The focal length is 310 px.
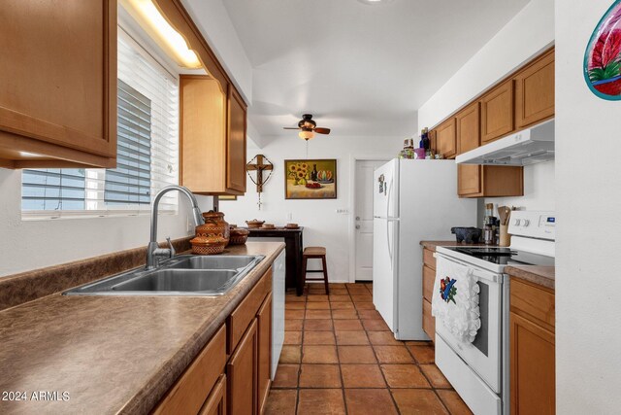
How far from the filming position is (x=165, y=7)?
1281mm

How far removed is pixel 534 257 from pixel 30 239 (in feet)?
7.46

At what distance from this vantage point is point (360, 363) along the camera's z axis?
2.37 meters

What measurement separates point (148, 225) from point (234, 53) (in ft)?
4.28

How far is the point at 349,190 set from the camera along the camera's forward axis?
4.88 m

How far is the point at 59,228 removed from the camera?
1.05m

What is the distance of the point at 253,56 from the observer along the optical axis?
2.49 m

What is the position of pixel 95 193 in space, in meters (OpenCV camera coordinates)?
(-0.91, -0.06, 1.32)

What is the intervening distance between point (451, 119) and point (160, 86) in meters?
2.50

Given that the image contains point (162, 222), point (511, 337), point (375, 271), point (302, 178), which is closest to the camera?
point (511, 337)

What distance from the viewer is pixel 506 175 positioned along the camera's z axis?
243 cm

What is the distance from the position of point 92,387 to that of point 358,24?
2.29 meters

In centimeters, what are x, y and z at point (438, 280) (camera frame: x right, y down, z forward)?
(89, 51, 216)

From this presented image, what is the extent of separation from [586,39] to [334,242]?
163 inches

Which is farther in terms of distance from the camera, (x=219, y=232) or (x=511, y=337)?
(x=219, y=232)

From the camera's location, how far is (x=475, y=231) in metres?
2.49

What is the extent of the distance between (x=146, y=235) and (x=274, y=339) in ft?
3.27

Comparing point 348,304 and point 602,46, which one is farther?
point 348,304

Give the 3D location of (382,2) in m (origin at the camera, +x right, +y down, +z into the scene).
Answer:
(0.42, -1.19, 1.80)

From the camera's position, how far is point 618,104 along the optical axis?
82 centimetres

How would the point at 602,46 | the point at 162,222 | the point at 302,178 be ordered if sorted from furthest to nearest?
the point at 302,178
the point at 162,222
the point at 602,46

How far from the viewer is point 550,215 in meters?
1.82

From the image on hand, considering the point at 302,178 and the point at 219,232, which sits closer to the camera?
the point at 219,232
